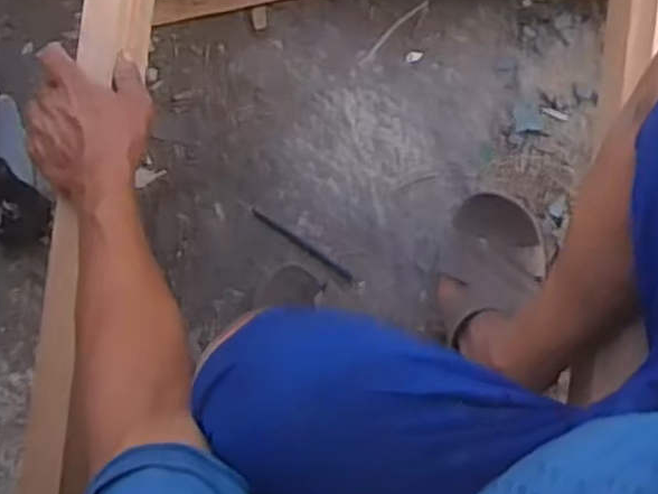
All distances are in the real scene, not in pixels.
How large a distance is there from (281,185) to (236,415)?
474 mm

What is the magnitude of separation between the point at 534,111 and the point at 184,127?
401 millimetres

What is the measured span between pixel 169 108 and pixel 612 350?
52.5 cm

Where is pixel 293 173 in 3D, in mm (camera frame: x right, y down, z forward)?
(-40, -84, 877)

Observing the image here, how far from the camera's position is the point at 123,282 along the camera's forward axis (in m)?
0.54

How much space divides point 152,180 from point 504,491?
0.55 metres

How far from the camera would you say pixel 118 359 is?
1.626 feet

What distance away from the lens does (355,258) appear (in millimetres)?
882

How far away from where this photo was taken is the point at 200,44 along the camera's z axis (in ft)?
2.88

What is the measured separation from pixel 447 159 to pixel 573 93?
0.17m

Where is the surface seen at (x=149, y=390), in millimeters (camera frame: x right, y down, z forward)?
(-112, 90, 482)

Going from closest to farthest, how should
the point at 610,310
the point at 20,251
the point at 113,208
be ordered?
1. the point at 113,208
2. the point at 610,310
3. the point at 20,251

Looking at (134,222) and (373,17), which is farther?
(373,17)

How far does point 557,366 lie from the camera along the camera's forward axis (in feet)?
2.36

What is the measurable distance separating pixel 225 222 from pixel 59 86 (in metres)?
0.26

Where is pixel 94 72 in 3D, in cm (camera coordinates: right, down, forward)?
(-20.3, -15.1, 66.8)

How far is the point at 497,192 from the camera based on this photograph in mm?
890

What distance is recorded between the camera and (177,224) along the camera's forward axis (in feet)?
2.83

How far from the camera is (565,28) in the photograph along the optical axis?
0.90 m

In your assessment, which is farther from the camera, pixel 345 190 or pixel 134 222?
pixel 345 190

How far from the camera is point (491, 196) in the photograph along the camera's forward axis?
86.3 cm

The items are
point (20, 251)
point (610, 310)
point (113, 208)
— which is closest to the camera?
point (113, 208)
